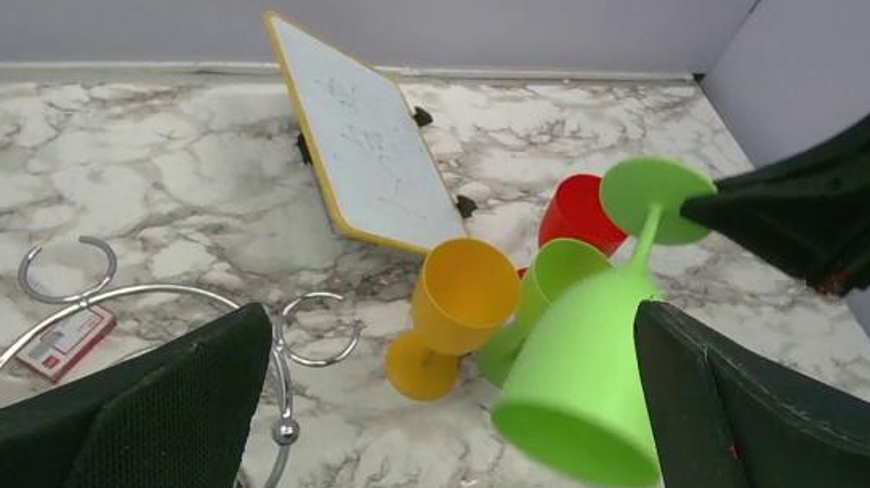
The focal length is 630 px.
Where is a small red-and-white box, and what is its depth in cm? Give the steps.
Location: (52, 356)
Opposite edges: (54, 324), (84, 356)
Size in the image = sqrt((84 - 54)^2 + (356 - 324)^2) = 44 px
Physical size ≈ 3.8 cm
Depth = focal length * physical size / size in the image = 630 * 3.8 / 44 = 54.4 cm
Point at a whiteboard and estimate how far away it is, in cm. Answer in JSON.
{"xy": [383, 188], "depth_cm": 61.9}
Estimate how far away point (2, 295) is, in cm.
54.4
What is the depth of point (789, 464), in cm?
7.7
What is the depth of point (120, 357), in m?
0.545
